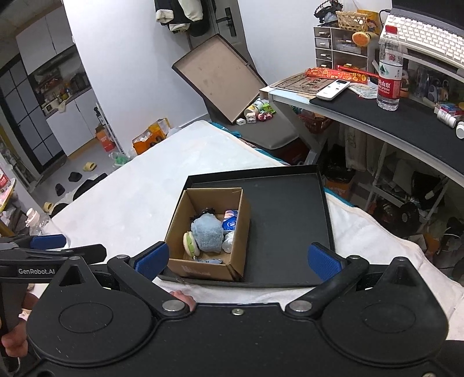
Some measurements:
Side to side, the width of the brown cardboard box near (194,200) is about 181 mm.
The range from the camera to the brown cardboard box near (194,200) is 571 mm.
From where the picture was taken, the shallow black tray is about 585 mm away.
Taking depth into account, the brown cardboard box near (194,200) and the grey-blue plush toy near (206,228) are 122 mm apart.
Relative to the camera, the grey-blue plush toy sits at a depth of 474 mm.
